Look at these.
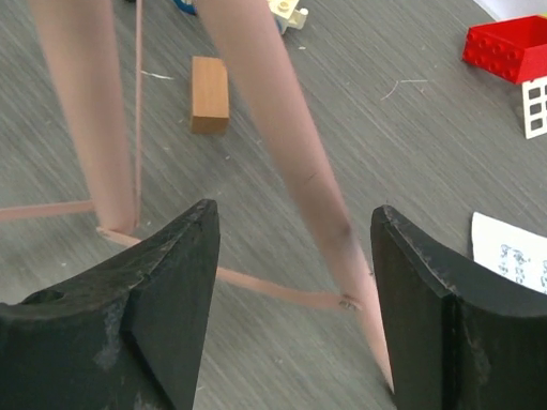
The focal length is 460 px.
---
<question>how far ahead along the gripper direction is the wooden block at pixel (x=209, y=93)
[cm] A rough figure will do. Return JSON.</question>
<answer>{"result_cm": 16}</answer>
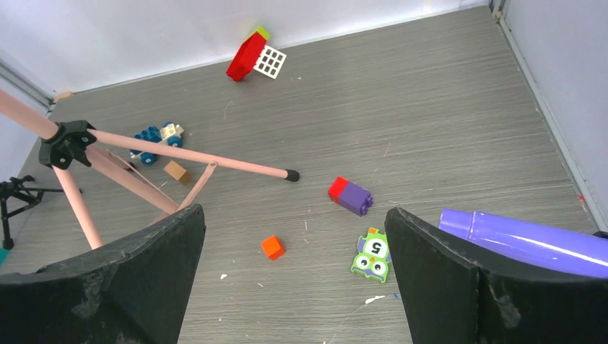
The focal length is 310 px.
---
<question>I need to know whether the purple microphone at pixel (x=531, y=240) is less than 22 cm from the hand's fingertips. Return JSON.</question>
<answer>{"result": true}</answer>
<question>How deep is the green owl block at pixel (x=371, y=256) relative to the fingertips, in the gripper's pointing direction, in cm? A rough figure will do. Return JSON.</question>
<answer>{"result_cm": 11}</answer>
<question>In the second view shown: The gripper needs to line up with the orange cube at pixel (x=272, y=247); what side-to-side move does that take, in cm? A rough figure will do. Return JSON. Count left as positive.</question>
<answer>{"left_cm": 4}</answer>
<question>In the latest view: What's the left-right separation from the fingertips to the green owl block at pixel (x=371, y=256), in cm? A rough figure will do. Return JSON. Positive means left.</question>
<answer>{"left_cm": -10}</answer>
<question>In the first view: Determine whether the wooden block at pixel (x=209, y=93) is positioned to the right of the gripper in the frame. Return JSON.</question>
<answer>{"result": false}</answer>
